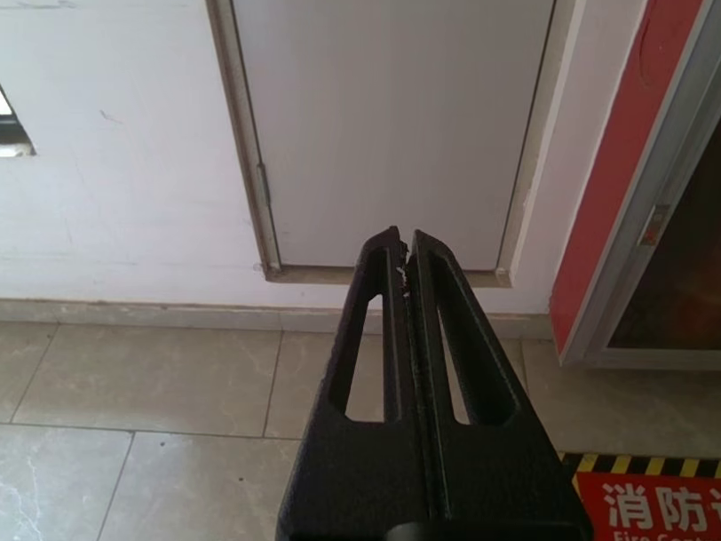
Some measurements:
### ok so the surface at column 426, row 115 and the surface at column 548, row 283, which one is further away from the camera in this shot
The surface at column 548, row 283.

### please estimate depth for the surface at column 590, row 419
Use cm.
128 cm.

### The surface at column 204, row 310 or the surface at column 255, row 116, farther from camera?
The surface at column 204, row 310.

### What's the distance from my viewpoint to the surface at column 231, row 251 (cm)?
129 cm.

